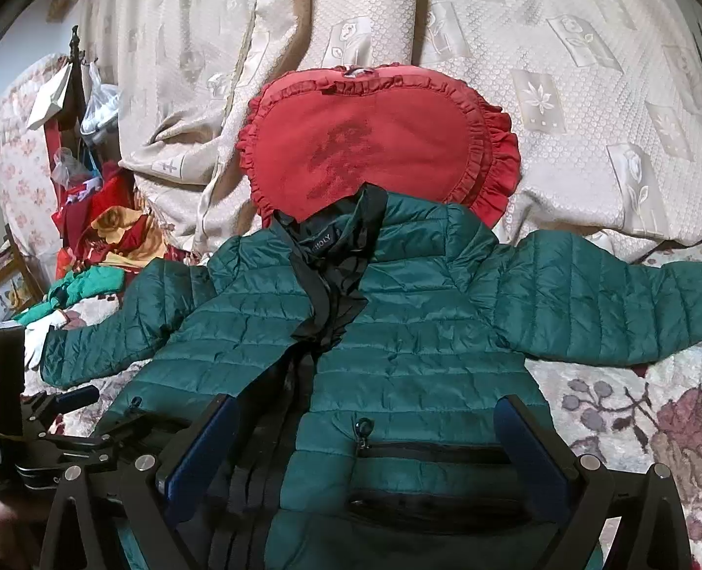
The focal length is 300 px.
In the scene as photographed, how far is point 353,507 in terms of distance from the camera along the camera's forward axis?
152 mm

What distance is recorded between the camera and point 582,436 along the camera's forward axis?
0.572 feet

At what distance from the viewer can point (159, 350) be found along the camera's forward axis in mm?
353

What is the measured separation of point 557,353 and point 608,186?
283 millimetres

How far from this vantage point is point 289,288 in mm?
432

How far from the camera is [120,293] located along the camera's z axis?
56.4 cm

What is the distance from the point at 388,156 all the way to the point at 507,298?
9.48 inches

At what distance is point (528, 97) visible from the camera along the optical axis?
0.384m

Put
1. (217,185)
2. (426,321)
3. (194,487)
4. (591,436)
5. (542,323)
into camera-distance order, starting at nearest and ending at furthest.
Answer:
(194,487) < (591,436) < (542,323) < (426,321) < (217,185)

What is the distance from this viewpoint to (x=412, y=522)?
5.35 inches

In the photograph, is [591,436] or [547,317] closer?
[591,436]

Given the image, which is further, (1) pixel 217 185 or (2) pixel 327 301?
(1) pixel 217 185

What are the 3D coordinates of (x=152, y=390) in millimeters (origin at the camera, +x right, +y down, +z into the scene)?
(-228, 115, 276)

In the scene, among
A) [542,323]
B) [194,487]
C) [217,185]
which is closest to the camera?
[194,487]

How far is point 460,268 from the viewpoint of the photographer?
1.214ft

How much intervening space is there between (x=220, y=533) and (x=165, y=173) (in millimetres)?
726

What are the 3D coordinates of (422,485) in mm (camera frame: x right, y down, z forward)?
(45, 127, 159)

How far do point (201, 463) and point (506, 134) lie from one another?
49.1cm

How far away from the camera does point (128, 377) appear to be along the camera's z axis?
0.328 metres

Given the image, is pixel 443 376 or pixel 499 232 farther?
pixel 499 232

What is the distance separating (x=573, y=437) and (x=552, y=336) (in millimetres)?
119

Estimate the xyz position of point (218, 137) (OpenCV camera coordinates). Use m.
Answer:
(-0.284, -0.319, 0.552)

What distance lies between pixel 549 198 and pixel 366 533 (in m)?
0.445
